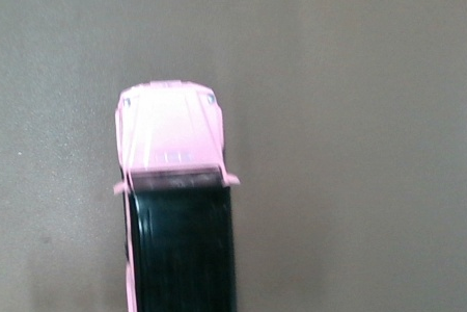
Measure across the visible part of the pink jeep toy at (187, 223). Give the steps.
True size ~ 3.7 cm
Endpoints: (125, 223), (230, 224)
Size in the image = sqrt((230 - 125)**2 + (224 - 223)**2) = 105 px
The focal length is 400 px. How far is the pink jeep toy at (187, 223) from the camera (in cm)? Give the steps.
Depth = focal length * true size / size in the image = 400 * 3.7 / 105 = 14.1 cm
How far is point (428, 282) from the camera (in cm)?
21.8
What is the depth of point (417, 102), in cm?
21.2
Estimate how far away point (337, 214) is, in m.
0.212
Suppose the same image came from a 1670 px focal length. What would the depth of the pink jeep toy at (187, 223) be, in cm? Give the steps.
Depth = focal length * true size / size in the image = 1670 * 3.7 / 105 = 58.8 cm
